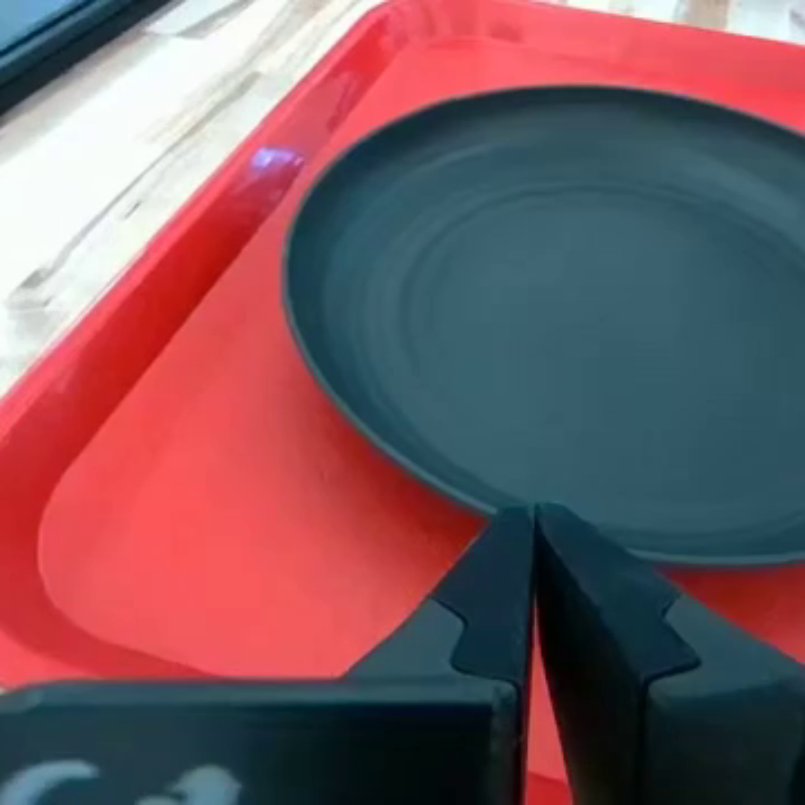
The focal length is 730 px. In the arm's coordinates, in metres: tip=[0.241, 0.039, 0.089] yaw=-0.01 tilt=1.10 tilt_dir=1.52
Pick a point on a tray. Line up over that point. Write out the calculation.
Tray: pixel (180, 533)
Where the gripper would land: (478, 748)
Offset right in the picture ~ -0.091 m
Offset up in the picture ~ 0.062 m
Picture right, in the arm's axes = (cos(yaw), sin(yaw)) = (cos(-0.01), sin(-0.01)) = (1.000, -0.010)
Picture up, in the arm's axes = (-sin(yaw), cos(yaw)) = (0.010, 1.000)
Move = offset right * picture right + offset up * picture up = -0.091 * (1.000, -0.010) + 0.062 * (0.010, 1.000) = (-0.090, 0.063) m
Target = tip + move = (0.241, 0.039) + (-0.090, 0.063) = (0.151, 0.102) m
Distance to move = sqrt((-0.090)**2 + 0.063**2) = 0.110 m
Lined up to begin with (within 0.02 m)? 0.110 >= 0.02, so no
